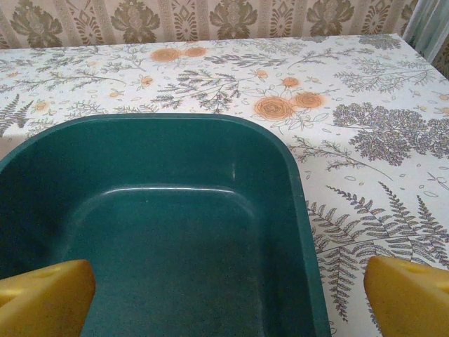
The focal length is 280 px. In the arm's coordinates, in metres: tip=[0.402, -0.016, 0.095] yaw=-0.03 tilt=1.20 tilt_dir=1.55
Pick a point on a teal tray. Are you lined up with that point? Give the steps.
Teal tray: pixel (181, 206)
Going straight down, the gripper lands at: (232, 331)
Error right in the image ≈ -0.036 m
Error up in the image ≈ 0.082 m
Image right, in the arm's axes = (cos(yaw), sin(yaw)) = (cos(-0.03), sin(-0.03)) = (1.000, -0.030)
Image up, in the arm's axes = (-sin(yaw), cos(yaw)) = (0.030, 1.000)
Move = error right * image right + error up * image up = -0.036 * (1.000, -0.030) + 0.082 * (0.030, 1.000) = (-0.034, 0.083) m
Goal = tip + move = (0.402, -0.016) + (-0.034, 0.083) = (0.368, 0.067) m
Length of the move = sqrt((-0.034)^2 + 0.083^2) = 0.090 m
Lined up (within 0.02 m)? 0.090 >= 0.02, so no
